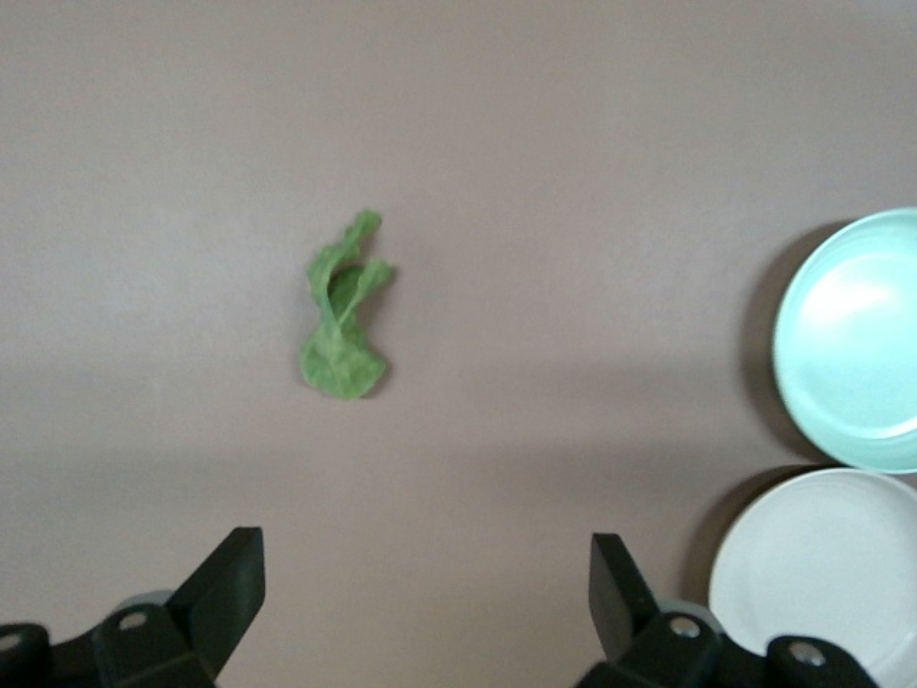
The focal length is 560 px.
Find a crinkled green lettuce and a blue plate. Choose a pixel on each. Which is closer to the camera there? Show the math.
Crinkled green lettuce: pixel (338, 364), depth ≈ 38.1 cm
Blue plate: pixel (846, 333), depth ≈ 42.8 cm
Compare the depths: 38.1 < 42.8
Closer to the camera: crinkled green lettuce
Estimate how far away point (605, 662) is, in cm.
8.6
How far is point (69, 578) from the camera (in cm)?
41.5
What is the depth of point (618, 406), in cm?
43.1
